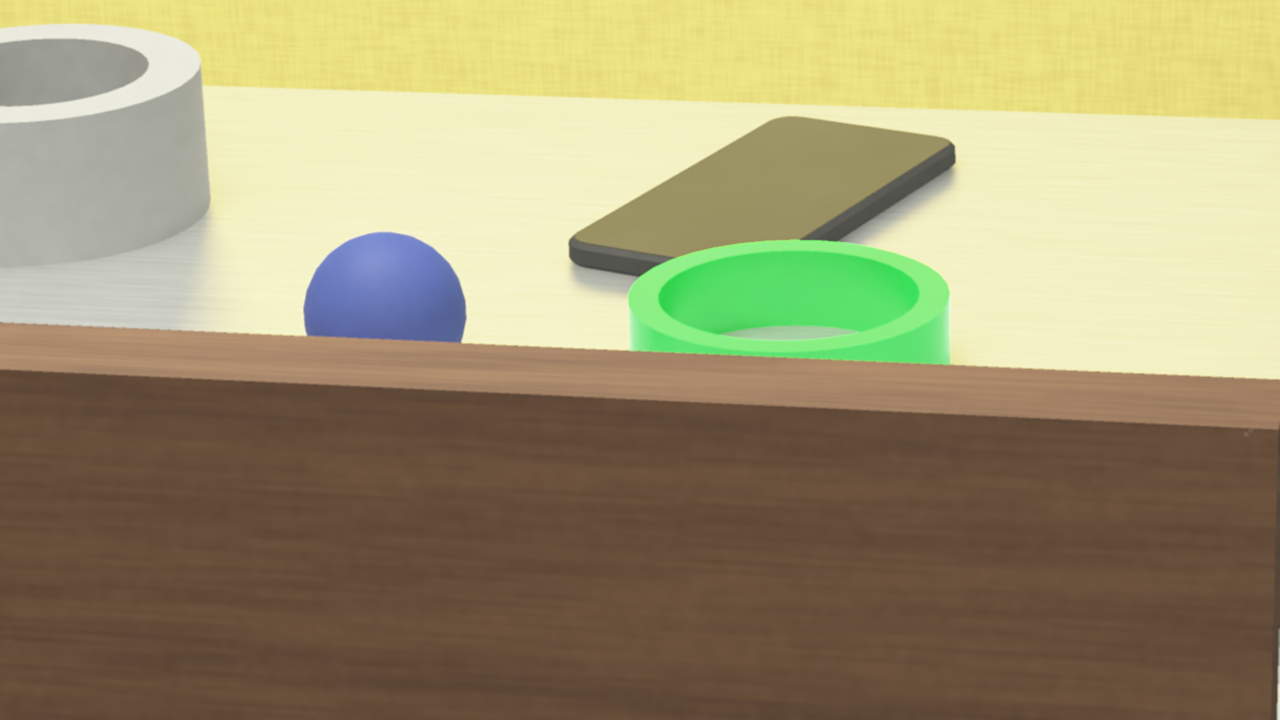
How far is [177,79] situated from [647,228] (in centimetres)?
16.3

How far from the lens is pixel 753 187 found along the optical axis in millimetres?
1319

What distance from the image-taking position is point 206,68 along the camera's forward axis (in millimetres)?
1741

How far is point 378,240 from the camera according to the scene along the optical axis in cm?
116.5

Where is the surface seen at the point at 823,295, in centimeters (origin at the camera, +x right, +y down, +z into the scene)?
(5.5, -1.9, 121.8)

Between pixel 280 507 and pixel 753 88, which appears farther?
pixel 753 88

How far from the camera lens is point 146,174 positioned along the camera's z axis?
4.271ft

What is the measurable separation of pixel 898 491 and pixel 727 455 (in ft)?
0.086

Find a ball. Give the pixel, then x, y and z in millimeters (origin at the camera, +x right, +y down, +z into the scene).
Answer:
[385,292], at (-72, -19, 1153)

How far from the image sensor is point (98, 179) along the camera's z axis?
1.291 m

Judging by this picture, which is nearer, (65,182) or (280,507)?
(280,507)

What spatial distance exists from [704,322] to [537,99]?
0.251 meters

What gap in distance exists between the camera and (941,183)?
4.406 ft

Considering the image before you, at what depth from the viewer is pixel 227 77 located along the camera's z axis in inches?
68.52

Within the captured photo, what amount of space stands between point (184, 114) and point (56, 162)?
0.050 metres

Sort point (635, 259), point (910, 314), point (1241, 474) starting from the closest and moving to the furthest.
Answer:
1. point (1241, 474)
2. point (910, 314)
3. point (635, 259)

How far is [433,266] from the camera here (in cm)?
116.3

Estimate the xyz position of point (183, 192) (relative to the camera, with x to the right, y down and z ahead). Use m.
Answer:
(-0.148, -0.054, 1.319)
